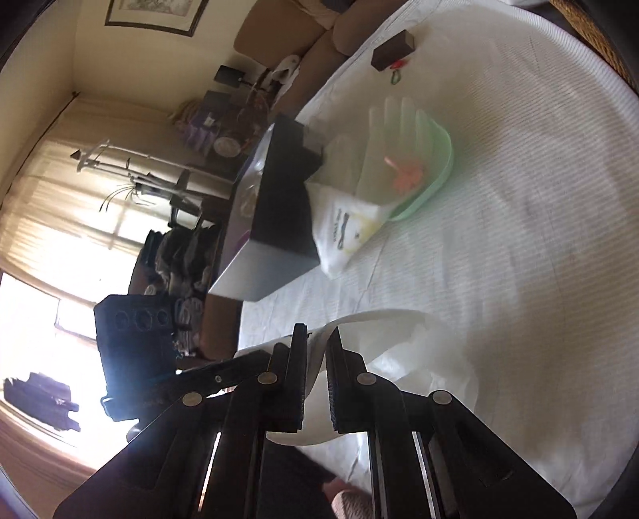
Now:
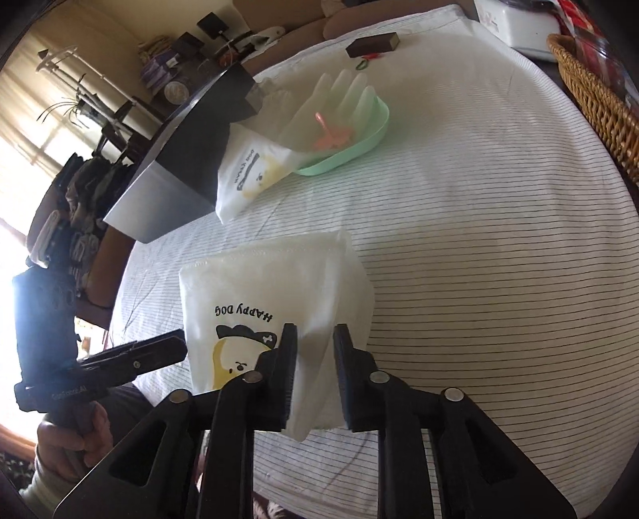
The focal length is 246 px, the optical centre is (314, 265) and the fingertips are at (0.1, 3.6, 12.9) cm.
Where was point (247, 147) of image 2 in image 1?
[333, 206]
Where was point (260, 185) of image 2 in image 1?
[359, 242]
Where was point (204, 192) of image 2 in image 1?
[304, 252]
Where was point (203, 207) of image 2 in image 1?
[305, 263]
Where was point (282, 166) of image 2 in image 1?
[374, 221]
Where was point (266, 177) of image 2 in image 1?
[363, 234]
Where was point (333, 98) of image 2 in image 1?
[391, 132]
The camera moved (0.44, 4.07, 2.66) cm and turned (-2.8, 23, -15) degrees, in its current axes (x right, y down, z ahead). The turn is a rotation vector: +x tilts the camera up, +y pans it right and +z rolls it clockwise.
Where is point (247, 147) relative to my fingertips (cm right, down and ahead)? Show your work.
Same point in image 1: (333, 206)
Lens distortion: too large to triangulate
Estimated depth ≈ 24.0 cm
Right of the camera ≈ -7.3 cm
Down from the camera ≈ -12.8 cm
Offset = (right, down, depth) − fingertips = (-7.3, -12.8, 24.0) − (0.1, 3.6, 12.9) = (-7.4, -16.4, 11.1) cm
If I closed now, would that point be between the fingertips? no
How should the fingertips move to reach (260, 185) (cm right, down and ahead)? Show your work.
Same point in image 1: (359, 242)
Lens distortion: too large to triangulate
Estimated depth ≈ 23.2 cm
Right of the camera ≈ -5.4 cm
Down from the camera ≈ -7.9 cm
Offset = (right, down, depth) − fingertips = (-5.4, -7.9, 23.2) − (0.1, 3.6, 12.9) = (-5.5, -11.5, 10.3) cm
If I closed now, would that point be between the fingertips? no
